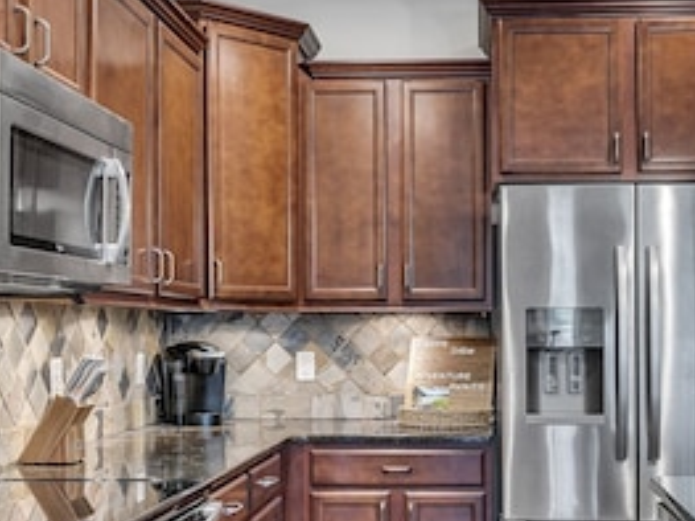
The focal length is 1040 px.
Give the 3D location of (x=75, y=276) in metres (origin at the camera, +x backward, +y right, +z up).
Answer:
(-2.38, -0.60, -0.04)

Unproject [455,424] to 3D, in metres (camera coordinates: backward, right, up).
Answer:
(-3.94, 0.42, -0.63)

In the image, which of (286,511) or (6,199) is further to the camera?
(286,511)

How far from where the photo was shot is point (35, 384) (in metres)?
3.20

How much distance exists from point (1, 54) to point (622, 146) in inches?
87.5

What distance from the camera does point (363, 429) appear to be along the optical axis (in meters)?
3.98

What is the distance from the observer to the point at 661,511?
2407 mm

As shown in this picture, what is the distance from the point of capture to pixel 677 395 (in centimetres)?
340

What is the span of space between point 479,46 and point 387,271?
3.28 ft

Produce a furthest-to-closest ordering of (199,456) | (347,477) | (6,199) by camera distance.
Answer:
(347,477) → (199,456) → (6,199)

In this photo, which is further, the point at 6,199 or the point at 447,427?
the point at 447,427

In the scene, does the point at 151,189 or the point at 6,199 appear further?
the point at 151,189

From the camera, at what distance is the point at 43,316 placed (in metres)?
3.28

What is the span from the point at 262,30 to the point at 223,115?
37 cm

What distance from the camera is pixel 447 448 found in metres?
3.72

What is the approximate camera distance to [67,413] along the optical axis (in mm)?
2897

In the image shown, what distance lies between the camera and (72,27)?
263 cm

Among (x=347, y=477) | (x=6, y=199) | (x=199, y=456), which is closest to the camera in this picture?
(x=6, y=199)

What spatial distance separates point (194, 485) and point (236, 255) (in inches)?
60.0

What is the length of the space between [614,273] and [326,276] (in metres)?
1.19

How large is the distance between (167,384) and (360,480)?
3.02 feet

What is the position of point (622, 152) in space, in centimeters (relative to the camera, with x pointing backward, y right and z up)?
(-360, 95, 37)

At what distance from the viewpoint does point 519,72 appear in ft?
12.1
